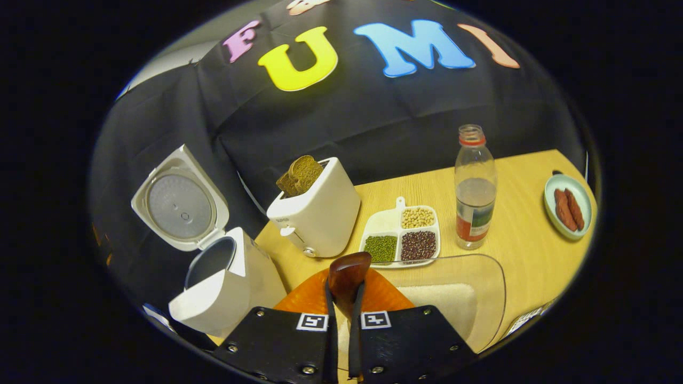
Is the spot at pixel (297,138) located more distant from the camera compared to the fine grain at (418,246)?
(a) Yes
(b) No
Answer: (a)
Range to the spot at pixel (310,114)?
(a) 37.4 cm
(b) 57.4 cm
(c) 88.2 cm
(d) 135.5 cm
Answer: (b)
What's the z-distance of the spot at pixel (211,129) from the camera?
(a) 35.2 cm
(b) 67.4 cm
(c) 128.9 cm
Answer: (b)
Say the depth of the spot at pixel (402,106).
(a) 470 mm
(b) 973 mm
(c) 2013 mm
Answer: (a)
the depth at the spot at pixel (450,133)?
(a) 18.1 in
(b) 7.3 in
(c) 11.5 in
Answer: (a)
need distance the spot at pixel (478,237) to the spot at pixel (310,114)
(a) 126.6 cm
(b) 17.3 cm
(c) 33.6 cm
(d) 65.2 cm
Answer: (d)
